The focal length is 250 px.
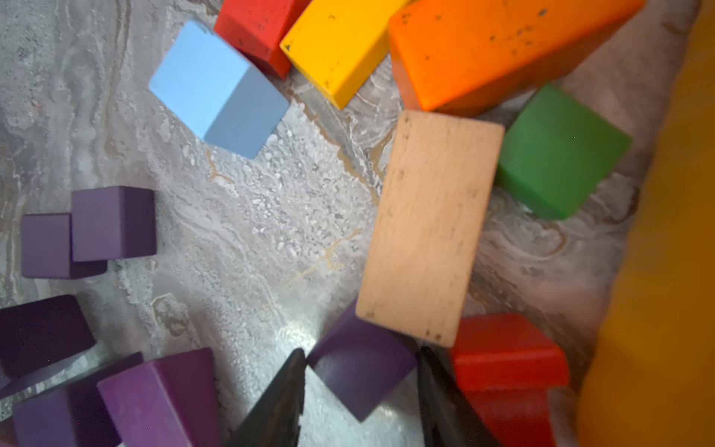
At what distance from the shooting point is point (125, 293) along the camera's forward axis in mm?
127

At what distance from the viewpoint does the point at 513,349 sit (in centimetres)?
7.0

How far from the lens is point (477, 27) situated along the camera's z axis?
0.070 m

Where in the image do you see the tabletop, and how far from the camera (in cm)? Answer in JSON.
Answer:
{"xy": [251, 232], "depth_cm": 11.4}

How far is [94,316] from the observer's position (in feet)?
0.427

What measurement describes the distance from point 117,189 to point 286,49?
0.302 feet

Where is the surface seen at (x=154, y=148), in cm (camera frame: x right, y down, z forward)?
(-10.1, -3.3, 12.5)

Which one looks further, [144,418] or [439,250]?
[144,418]

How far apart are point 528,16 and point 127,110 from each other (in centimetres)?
17.4

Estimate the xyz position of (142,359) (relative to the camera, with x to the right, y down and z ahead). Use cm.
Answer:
(-10.6, 6.4, 12.3)

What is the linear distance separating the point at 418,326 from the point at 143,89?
0.535ft

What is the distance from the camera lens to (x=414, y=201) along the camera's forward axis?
0.236ft

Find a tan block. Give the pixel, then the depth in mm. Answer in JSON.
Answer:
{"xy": [429, 224], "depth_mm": 71}

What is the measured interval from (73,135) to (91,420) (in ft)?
0.427

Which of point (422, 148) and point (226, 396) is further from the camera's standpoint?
point (226, 396)

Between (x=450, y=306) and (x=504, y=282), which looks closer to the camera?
(x=450, y=306)

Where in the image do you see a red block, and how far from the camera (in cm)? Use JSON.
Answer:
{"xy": [507, 356], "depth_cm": 6.9}

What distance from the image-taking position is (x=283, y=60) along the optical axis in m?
0.103

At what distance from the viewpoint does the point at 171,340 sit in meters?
0.121

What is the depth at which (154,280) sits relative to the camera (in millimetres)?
123
